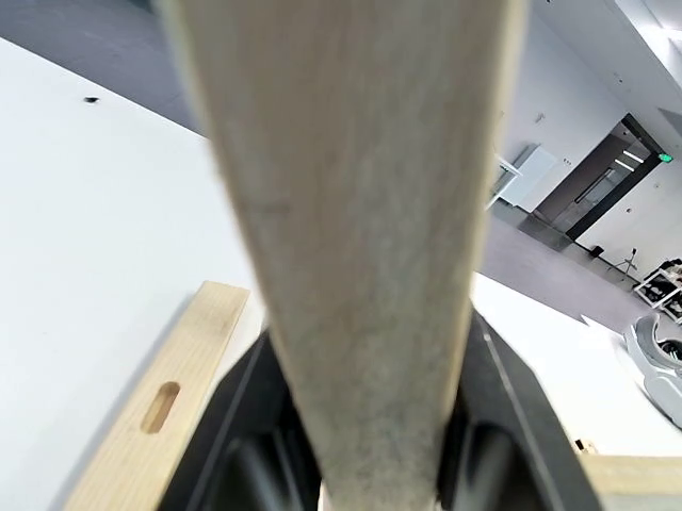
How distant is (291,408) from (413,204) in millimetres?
40

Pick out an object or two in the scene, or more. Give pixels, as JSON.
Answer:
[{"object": "leg", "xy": [352, 245]}]

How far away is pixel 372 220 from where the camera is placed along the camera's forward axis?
0.04m

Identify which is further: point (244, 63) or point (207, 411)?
point (207, 411)

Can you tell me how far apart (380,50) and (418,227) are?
0.02 m

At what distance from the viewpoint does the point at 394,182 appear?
4.2cm

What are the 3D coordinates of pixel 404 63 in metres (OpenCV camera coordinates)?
(0.006, -0.023, 0.036)

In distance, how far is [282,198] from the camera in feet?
0.14

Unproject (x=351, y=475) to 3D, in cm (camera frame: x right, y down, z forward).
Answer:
(0.1, 3.9, 6.2)

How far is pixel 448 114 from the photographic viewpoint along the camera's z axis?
0.126 feet

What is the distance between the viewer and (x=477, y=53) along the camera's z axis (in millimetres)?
36

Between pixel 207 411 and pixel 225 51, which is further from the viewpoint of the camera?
pixel 207 411

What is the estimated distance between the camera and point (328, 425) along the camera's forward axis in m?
0.06

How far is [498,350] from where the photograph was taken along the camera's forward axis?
0.06 meters

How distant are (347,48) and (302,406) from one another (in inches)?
2.09

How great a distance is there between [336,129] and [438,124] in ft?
0.04

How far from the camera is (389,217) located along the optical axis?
0.04m
